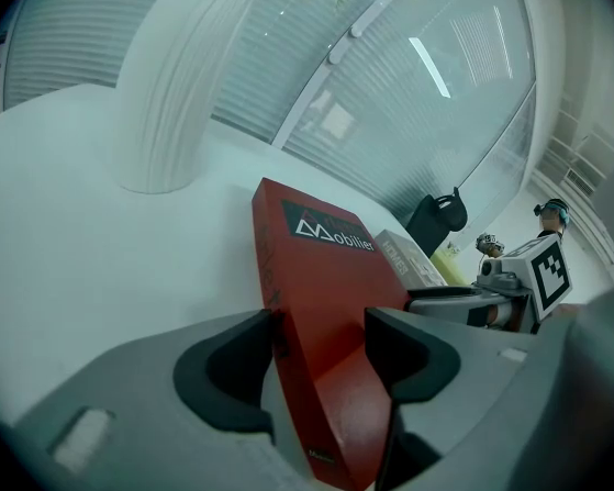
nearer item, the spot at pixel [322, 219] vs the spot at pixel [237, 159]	the spot at pixel [322, 219]
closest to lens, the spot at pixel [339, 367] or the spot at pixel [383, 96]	the spot at pixel [339, 367]
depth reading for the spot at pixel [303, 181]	34.8 centimeters
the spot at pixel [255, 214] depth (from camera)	16.4 centimeters
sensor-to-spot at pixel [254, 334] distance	6.7 centimeters
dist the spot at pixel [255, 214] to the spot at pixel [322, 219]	6.9 centimeters
